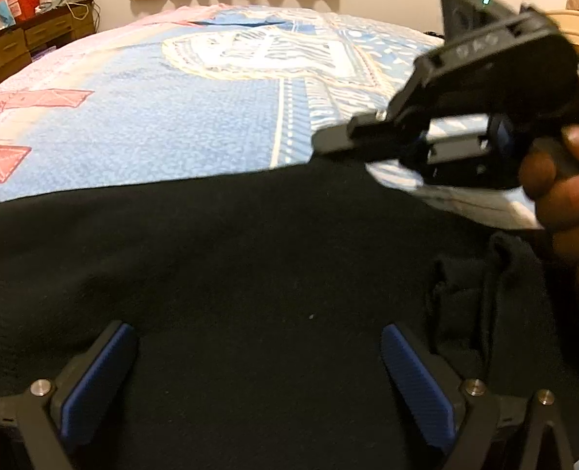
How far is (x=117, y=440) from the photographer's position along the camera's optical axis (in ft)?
0.225

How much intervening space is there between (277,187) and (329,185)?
0.024 metres

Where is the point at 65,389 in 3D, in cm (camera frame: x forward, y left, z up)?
(5.5, 5.9, -4.2)

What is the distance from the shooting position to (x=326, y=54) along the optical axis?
39.2 centimetres

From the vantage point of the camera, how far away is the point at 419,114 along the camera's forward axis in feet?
0.391

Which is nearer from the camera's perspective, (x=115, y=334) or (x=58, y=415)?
(x=58, y=415)

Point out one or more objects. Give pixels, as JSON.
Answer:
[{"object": "brown dresser", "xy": [6, 52]}]

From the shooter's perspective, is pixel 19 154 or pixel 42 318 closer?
pixel 42 318

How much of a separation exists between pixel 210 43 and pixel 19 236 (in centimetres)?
41.7

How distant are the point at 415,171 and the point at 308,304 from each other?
0.108 m

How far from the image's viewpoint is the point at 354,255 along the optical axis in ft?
0.390

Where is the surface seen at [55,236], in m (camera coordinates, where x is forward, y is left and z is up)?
(0.103, 0.104, 0.000)

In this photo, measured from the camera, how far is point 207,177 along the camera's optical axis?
0.133 meters

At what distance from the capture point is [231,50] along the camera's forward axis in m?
0.366

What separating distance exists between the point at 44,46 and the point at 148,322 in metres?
2.187

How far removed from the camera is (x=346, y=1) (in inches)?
64.08

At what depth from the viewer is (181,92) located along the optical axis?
255mm

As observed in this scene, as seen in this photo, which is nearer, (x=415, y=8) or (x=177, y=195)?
(x=177, y=195)
